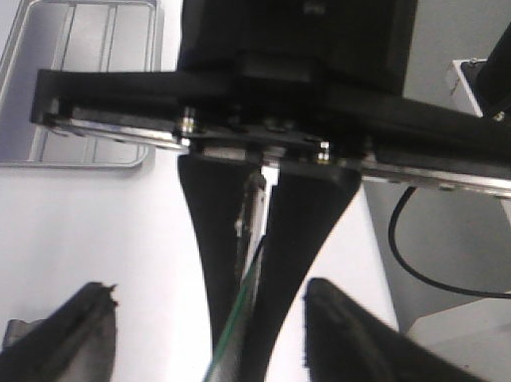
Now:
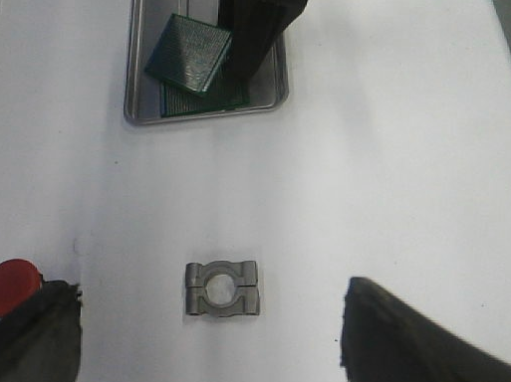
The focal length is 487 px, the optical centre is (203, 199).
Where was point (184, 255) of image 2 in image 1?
[11, 309]
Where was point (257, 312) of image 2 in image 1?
hidden
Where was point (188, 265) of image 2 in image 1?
[10, 321]
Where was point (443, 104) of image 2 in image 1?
hidden
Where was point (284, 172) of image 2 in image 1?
[131, 229]
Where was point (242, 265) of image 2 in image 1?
hidden
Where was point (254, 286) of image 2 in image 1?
hidden
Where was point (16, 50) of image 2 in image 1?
out of view
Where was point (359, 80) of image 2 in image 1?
hidden
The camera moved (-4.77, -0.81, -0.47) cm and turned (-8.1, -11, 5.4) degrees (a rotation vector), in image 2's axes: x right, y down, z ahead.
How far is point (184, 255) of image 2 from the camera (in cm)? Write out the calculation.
Same point in image 1: (11, 309)
Lens distortion: small
Without the rotation = (11, 309) rotated by (8.1, 11, -5.4) degrees = (123, 247)
Parallax in x = 123 − 184 = -61 px
Pixels from centre = 123 − 203 = -80 px
Depth = (focal length × move right − pixels from centre × move ahead) / parallax = (487 × (-4.77) − (-80) × (-0.47)) / (-61) = (-2322.99 − 37.6) / (-61) = -2360.59 / (-61) = 38.7 cm
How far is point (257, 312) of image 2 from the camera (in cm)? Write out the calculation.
Same point in image 1: hidden, so can't triangulate
Depth by eye ≈ 34.7 cm
